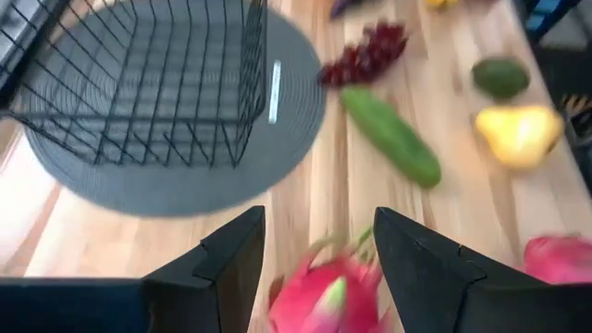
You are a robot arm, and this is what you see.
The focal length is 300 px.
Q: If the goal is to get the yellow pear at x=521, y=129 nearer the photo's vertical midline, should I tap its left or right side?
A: Right.
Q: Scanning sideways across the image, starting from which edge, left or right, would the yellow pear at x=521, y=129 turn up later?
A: Left.
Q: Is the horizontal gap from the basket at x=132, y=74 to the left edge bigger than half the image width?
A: No.
